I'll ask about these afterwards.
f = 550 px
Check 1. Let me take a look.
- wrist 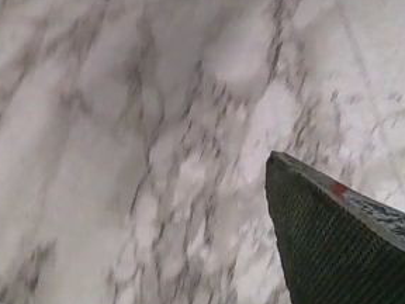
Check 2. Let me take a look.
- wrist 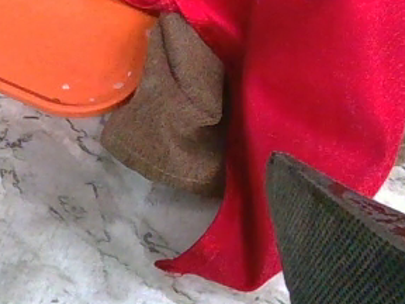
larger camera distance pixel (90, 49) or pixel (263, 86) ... Pixel (90, 49).
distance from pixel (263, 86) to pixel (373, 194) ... 56mm.
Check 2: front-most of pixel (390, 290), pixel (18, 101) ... Pixel (390, 290).
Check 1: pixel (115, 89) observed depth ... 375mm.
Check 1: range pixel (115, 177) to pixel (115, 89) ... 76mm.
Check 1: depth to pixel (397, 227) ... 100mm.
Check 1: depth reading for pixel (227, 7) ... 397mm.
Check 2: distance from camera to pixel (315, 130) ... 212mm.
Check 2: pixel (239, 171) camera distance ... 225mm.
